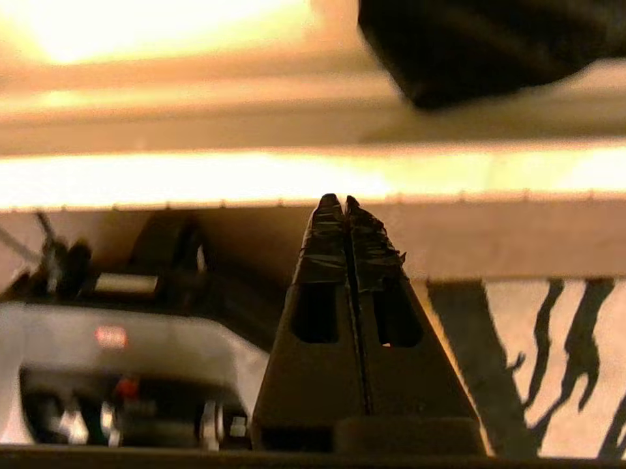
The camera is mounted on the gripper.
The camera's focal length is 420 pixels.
**Question:** depth of the point at (578,429)
Measure in cm.
**Answer:** 80.3 centimetres

**Question:** Tell me how far into the scene the point at (228,348) sits, measured from the camera. Measure in cm.
**Answer:** 43.6 centimetres

**Question:** The point at (265,326) or the point at (482,360), farther from camera?
**Answer:** the point at (482,360)

**Question:** What's the range from the camera to the point at (622,258)? Measure in cm.
**Answer:** 61.9 centimetres

